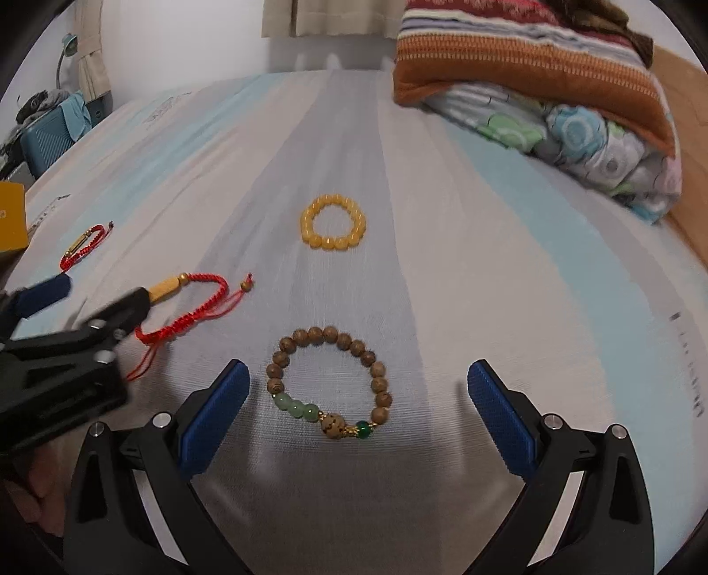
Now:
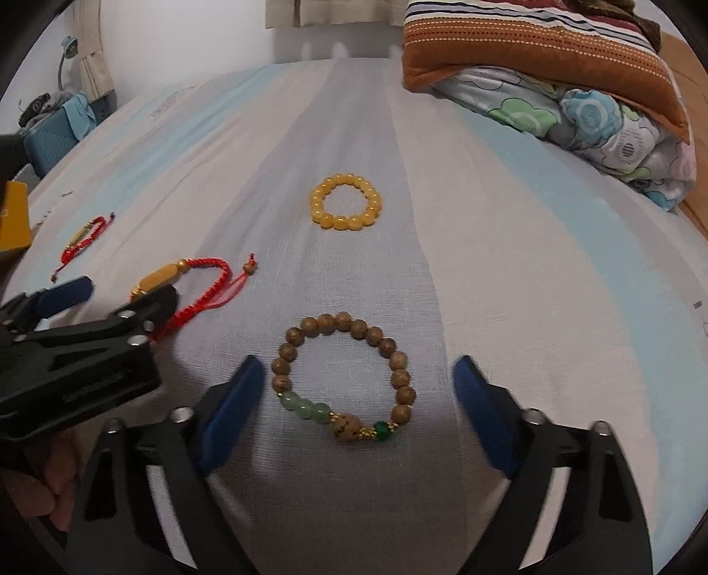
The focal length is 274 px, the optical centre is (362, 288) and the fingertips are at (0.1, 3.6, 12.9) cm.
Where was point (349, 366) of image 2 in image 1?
[336, 373]
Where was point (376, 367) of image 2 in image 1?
[358, 375]
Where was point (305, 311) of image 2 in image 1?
[296, 323]
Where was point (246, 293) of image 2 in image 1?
[243, 307]
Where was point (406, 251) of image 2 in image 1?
[387, 271]
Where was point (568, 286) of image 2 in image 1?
[540, 302]
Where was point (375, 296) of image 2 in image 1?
[359, 312]
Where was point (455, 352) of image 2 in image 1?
[428, 363]
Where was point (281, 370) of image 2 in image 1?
[275, 374]
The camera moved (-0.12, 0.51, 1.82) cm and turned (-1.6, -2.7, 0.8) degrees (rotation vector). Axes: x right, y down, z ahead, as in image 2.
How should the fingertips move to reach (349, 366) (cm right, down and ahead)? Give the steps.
Same point in image 1: (336, 373)
Lens distortion: small
Corrected for the turn = (336, 373) rotated by (1.6, 2.7, -0.8) degrees = (350, 365)
Disparity in x = 350 - 349 = 1 px, too small to triangulate
Depth ≈ 11.5 cm
Right of the camera = (x - centre x) × depth / focal length = (349 - 362) × 11.5 / 274 = -0.5 cm
Down from the camera = (y - centre y) × depth / focal length = (366 - 288) × 11.5 / 274 = 3.3 cm
Offset = (right, down, depth) - fingertips = (-0.5, 3.3, 11.5) - (0.1, 3.6, 12.9) = (-0.6, -0.3, -1.4) cm
Would the fingertips close on that exact spot? yes
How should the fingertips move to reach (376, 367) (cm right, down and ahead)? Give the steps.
Same point in image 1: (358, 375)
Lens distortion: small
Corrected for the turn = (358, 375) rotated by (1.6, 2.7, -0.8) degrees = (372, 367)
Disparity in x = 372 - 376 = -4 px, too small to triangulate
Depth ≈ 11.5 cm
Right of the camera = (x - centre x) × depth / focal length = (376 - 362) × 11.5 / 274 = 0.6 cm
Down from the camera = (y - centre y) × depth / focal length = (367 - 288) × 11.5 / 274 = 3.3 cm
Offset = (right, down, depth) - fingertips = (0.6, 3.3, 11.5) - (0.1, 3.6, 12.9) = (0.5, -0.3, -1.4) cm
Would the fingertips close on that exact spot? yes
